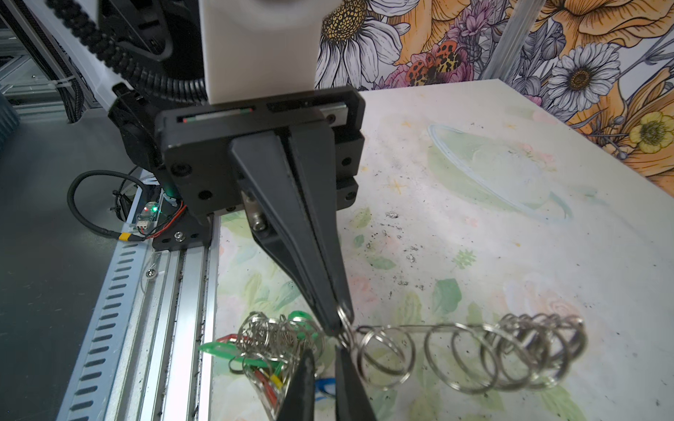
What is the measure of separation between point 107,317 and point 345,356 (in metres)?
0.313

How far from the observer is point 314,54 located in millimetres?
115

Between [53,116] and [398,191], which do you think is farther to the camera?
[53,116]

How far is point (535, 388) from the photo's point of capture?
23.3cm

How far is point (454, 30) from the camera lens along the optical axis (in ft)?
2.084

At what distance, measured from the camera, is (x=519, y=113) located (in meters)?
0.583

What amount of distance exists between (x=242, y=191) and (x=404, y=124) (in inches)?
18.85

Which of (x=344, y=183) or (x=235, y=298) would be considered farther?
(x=235, y=298)

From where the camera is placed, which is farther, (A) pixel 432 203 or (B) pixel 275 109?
(A) pixel 432 203

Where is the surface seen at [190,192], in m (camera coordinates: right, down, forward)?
(-0.070, -0.008, 0.114)

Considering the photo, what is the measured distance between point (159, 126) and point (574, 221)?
0.511 metres

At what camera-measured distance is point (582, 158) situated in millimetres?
485

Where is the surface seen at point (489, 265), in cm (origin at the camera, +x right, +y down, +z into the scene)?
(19.4, 6.6, 32.3)

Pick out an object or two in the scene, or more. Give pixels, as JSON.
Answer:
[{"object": "small wire rings", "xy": [527, 350]}]

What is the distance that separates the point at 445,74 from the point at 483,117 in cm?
21.9

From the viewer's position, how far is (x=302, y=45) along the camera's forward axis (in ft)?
0.357

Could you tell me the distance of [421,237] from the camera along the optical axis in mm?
344

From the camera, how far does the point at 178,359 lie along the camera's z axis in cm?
23.3
